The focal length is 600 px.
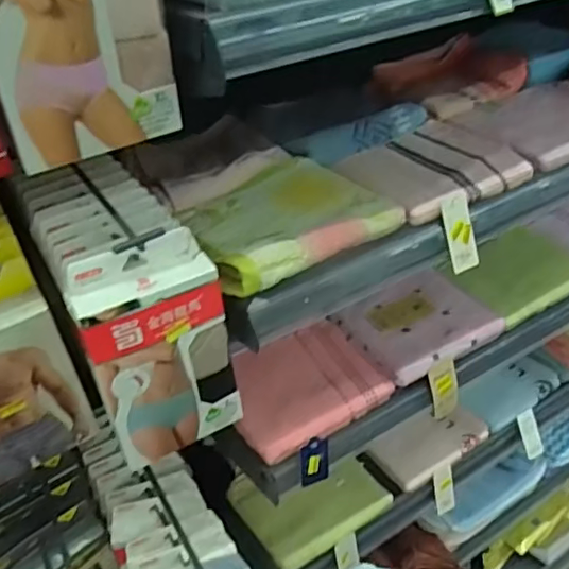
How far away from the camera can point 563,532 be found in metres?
1.510

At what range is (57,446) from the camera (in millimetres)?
574

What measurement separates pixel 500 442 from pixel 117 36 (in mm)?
931

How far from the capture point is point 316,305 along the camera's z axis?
57.7 centimetres

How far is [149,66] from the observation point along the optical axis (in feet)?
1.325

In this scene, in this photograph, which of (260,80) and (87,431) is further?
(260,80)

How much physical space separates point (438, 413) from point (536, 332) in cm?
20.8

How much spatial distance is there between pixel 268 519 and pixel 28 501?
0.342m

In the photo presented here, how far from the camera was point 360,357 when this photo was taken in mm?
784

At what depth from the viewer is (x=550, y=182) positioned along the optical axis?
2.294 ft

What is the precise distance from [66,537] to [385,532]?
1.592 ft

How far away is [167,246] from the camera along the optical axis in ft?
1.587

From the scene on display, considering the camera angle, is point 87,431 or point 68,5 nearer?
point 68,5

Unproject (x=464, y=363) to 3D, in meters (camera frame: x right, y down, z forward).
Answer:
(0.238, 0.105, 0.798)

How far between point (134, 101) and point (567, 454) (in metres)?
1.272

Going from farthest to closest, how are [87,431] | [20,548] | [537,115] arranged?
[537,115], [20,548], [87,431]

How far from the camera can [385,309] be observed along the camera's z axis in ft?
2.852

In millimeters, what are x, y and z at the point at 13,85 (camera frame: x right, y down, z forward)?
(-162, -119, 360)

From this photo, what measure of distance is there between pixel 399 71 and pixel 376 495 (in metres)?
0.644

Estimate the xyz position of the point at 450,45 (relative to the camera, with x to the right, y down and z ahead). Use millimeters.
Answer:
(258, -371, 933)

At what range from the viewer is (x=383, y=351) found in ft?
2.578

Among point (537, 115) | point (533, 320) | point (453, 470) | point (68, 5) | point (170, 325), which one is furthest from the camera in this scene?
point (453, 470)

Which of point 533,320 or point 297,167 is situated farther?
point 533,320
